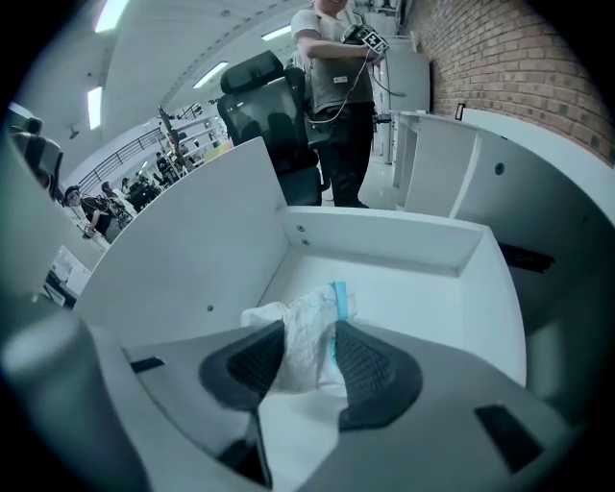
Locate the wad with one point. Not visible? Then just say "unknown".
(307,312)
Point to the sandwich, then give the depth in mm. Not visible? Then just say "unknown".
unknown
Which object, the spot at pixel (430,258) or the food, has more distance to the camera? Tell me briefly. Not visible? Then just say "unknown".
unknown
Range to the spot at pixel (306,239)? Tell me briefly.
Maybe 232 mm.
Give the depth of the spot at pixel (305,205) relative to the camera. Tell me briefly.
Its depth is about 545 mm.
